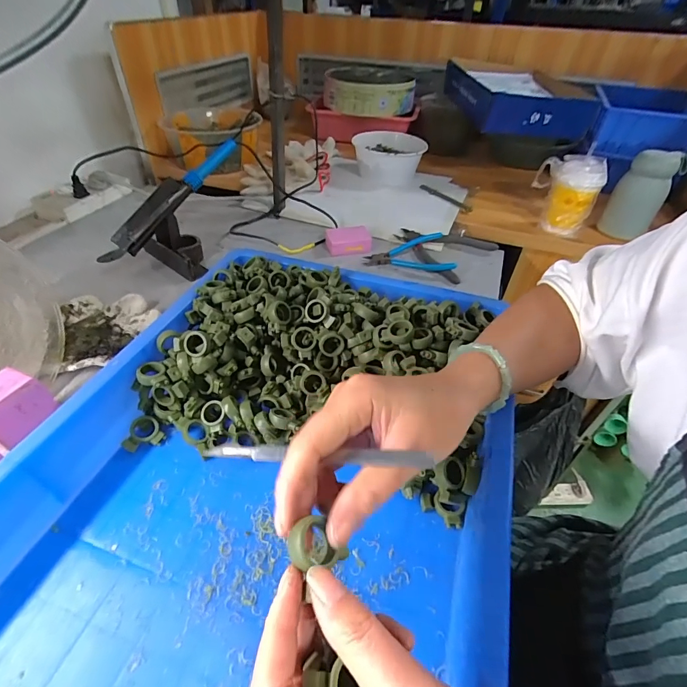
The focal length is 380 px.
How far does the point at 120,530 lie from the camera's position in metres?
0.32

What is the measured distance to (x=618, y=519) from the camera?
1165 millimetres

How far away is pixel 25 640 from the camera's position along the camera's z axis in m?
0.27

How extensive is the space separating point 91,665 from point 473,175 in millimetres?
1078

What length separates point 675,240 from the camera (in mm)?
263

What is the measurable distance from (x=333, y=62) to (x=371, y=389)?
1381 mm

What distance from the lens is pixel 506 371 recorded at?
277 millimetres

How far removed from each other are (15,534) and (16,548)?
1.2cm

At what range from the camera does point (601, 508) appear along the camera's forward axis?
3.911 ft

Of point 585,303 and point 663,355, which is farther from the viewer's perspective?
point 585,303

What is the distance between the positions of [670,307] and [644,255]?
0.04 m

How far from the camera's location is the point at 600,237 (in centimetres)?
73.1

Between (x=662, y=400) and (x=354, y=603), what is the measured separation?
0.957 feet

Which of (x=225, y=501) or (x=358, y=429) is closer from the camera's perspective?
(x=358, y=429)

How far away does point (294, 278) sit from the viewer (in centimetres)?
47.9

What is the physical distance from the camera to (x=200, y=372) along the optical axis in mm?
387

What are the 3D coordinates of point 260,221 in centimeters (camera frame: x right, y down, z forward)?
(-16.9, -24.8, 77.2)

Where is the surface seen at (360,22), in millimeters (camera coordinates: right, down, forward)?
(46, -894, 1071)

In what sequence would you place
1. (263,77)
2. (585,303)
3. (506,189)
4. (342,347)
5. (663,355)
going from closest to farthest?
(663,355) < (585,303) < (342,347) < (506,189) < (263,77)

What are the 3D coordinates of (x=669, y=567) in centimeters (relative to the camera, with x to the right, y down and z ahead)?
(18.1, 12.5, 21.3)

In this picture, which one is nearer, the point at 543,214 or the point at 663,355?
the point at 663,355

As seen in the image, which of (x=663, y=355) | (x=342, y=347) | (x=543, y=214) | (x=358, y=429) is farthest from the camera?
(x=543, y=214)

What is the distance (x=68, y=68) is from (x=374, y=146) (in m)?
0.69
